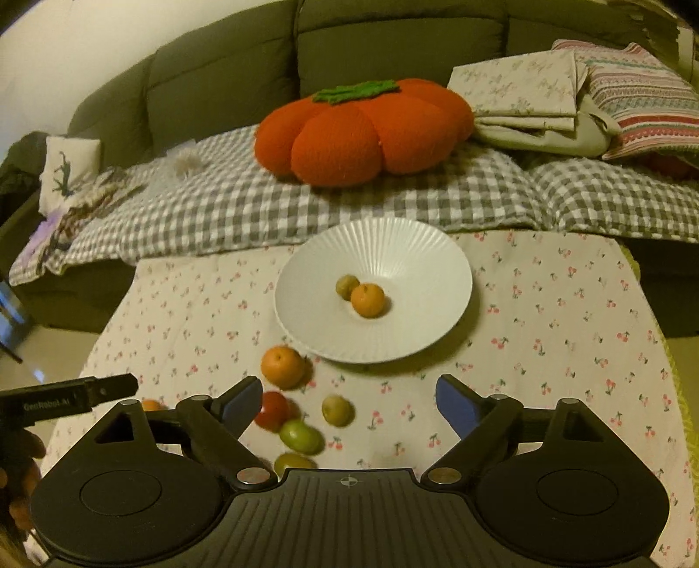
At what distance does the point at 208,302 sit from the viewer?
1.429ft

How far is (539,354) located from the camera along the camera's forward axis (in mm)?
287

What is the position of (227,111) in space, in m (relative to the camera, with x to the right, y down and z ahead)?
(-0.377, -0.588, 0.826)

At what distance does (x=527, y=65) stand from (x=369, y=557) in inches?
29.84

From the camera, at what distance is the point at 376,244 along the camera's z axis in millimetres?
409

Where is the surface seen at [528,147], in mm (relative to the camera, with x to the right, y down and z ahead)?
(322, -281, 476)

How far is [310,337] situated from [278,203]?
0.253m

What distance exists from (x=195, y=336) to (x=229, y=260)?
14.7 centimetres

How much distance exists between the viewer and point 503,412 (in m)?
0.081

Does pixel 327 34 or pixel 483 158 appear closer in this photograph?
pixel 483 158

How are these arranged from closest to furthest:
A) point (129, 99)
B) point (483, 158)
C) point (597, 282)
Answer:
point (597, 282) < point (483, 158) < point (129, 99)

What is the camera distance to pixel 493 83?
1.673 ft

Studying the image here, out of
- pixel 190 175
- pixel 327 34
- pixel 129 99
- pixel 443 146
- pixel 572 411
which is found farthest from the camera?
pixel 129 99

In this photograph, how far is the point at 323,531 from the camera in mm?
44

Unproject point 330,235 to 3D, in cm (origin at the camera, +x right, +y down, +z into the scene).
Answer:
(-2.5, -8.7, 41.7)

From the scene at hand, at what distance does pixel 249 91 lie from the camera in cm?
78.8

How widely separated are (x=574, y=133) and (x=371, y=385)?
53.5 cm

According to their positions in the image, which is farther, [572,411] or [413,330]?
[413,330]

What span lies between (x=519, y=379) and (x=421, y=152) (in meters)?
0.306

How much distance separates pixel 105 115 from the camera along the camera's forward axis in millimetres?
853

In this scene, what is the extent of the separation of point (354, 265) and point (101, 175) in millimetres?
1065

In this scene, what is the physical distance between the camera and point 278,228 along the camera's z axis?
0.468 meters

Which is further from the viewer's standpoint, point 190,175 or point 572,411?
point 190,175
